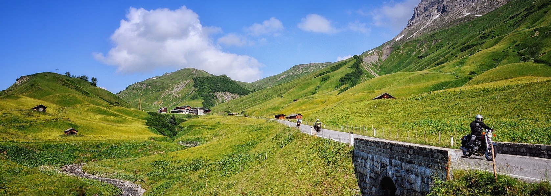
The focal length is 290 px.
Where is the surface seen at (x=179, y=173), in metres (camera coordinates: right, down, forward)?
(-16.52, 12.90, 50.38)

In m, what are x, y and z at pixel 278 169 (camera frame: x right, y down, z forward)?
(0.30, 6.58, 26.86)

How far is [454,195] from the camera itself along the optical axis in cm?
958

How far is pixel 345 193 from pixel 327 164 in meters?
4.17

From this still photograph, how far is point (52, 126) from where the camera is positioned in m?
77.9

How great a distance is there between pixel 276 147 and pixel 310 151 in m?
12.2

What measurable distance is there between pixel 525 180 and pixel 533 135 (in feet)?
78.5

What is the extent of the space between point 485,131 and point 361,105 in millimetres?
60096

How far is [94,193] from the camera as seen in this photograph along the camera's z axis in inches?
1550

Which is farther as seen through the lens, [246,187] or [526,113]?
[526,113]

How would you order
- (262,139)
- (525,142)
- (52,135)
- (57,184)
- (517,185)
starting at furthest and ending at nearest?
(52,135)
(262,139)
(57,184)
(525,142)
(517,185)

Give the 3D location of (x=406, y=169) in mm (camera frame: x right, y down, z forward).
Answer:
(5505, 2986, 12250)

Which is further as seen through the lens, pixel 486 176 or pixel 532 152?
pixel 532 152

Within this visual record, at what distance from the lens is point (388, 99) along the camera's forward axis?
229 feet

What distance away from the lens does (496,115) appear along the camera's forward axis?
41.2m

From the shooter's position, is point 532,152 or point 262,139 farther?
point 262,139

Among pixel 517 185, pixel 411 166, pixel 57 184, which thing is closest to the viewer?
pixel 517 185

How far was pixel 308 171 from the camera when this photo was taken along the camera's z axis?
22.2 meters

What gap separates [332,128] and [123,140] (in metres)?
55.8

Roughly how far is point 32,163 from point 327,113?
62.3 meters

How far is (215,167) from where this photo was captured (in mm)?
42375

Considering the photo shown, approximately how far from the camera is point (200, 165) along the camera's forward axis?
51.6m

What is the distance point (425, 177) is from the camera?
11016 millimetres
